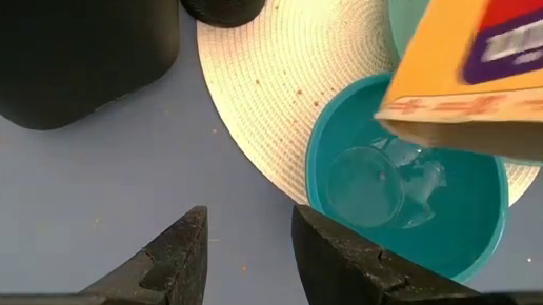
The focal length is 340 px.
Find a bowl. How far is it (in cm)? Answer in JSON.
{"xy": [442, 220], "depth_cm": 26.4}
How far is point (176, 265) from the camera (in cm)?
6.4
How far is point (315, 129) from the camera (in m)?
0.237
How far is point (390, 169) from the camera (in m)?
0.272
